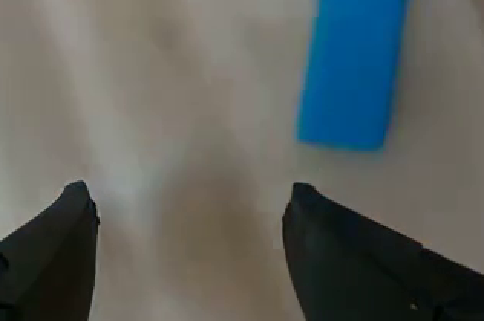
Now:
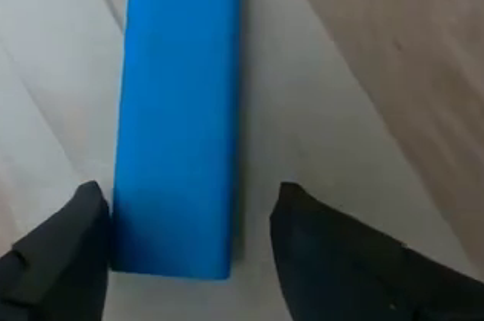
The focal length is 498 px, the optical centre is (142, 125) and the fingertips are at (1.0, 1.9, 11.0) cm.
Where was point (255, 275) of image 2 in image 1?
[401, 146]
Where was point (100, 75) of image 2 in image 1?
[289, 9]
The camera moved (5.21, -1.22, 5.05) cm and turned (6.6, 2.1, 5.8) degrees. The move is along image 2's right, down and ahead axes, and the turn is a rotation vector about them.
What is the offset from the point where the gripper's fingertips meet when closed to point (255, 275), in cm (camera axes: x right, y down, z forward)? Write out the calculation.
Same point in image 1: (401, 146)
Lens distortion: small
Corrected for the turn = (401, 146) rotated by (-6.6, -2.1, -5.8) degrees = (384, 178)
Shift in x = 384 - 255 = 129 px
Pixels from centre = 384 - 142 = 242 px
Depth = (focal length * move right - pixels from centre * move ahead) / shift = (498 * 5.21 - 242 * 5.05) / 129 = (2594.58 - 1222.1) / 129 = 1372.48 / 129 = 10.6 cm
Right of the camera = (x - centre x) * depth / focal length = (255 - 142) * 10.6 / 498 = 2.4 cm
Down from the camera = (y - centre y) * depth / focal length = (275 - 125) * 10.6 / 498 = 3.2 cm
Offset = (right, down, depth) - fingertips = (2.4, 3.2, 10.6) - (1.0, 1.9, 11.0) = (1.4, 1.3, -0.4) cm
Between the fingers? maybe
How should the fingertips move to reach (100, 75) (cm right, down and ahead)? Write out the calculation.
Same point in image 1: (289, 9)
Lens distortion: small
Corrected for the turn = (289, 9) rotated by (-6.6, -2.1, -5.8) degrees = (257, 56)
Shift in x = 257 - 100 = 157 px
Pixels from centre = 257 - 142 = 115 px
Depth = (focal length * move right - pixels from centre * move ahead) / shift = (498 * 5.21 - 115 * 5.05) / 157 = (2594.58 - 580.75) / 157 = 2013.83 / 157 = 12.8 cm
Right of the camera = (x - centre x) * depth / focal length = (100 - 142) * 12.8 / 498 = -1.1 cm
Down from the camera = (y - centre y) * depth / focal length = (75 - 125) * 12.8 / 498 = -1.3 cm
Offset = (right, down, depth) - fingertips = (-1.1, -1.3, 12.8) - (1.0, 1.9, 11.0) = (-2.1, -3.2, 1.8) cm
Between the fingers? no
